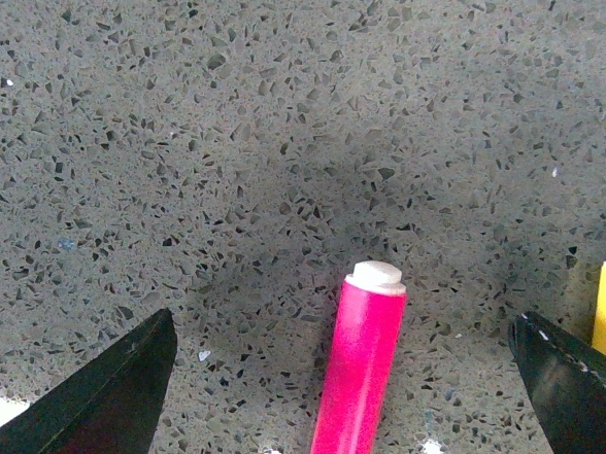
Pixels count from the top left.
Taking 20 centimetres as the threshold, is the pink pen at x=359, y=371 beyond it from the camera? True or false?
False
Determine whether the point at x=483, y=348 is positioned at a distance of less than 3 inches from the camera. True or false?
False
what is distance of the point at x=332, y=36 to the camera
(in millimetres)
104 millimetres
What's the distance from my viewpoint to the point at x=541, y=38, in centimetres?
10 centimetres
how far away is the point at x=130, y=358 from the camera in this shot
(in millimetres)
79 millimetres
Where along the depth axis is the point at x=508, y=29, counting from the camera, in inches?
4 inches
